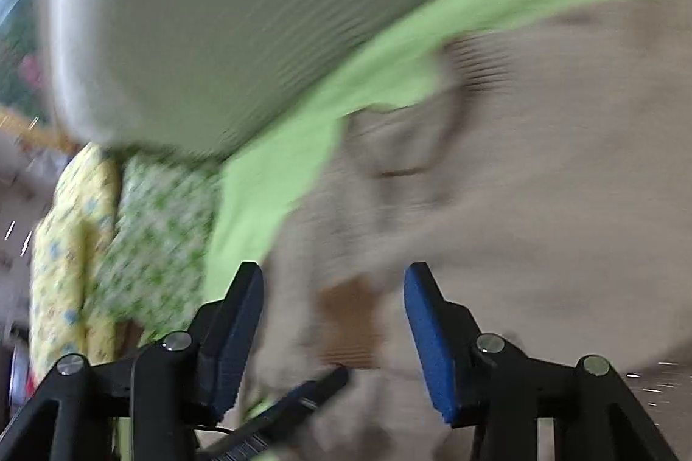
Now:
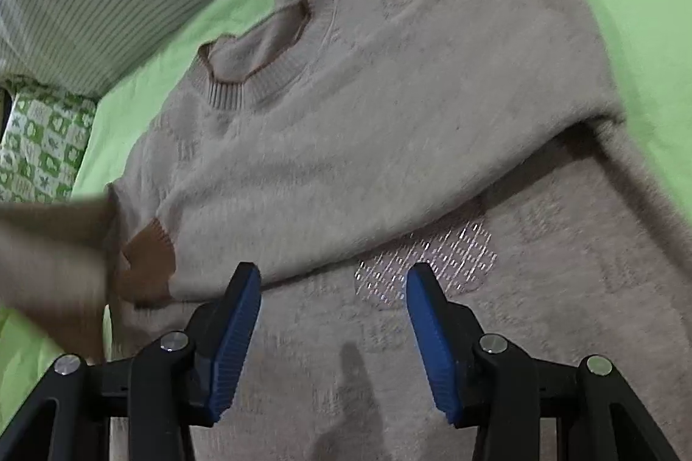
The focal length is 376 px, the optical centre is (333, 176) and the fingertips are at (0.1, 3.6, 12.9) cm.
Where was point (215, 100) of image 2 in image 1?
[375, 189]
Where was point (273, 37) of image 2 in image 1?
[439, 129]
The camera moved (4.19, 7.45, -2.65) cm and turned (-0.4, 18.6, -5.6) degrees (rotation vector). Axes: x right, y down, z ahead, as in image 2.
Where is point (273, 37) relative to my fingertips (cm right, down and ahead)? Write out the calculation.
Same point in image 1: (439, 129)
Lens distortion: too large to triangulate
Depth ≈ 28.9 cm
Right of the camera ≈ -4.9 cm
Down from the camera ≈ -11.4 cm
Offset = (right, down, depth) − fingertips = (-4.9, -11.4, 28.9) − (0.1, 3.6, 12.9) = (-5.0, -15.0, 16.0) cm
If I closed now, would that point be between the fingertips? no
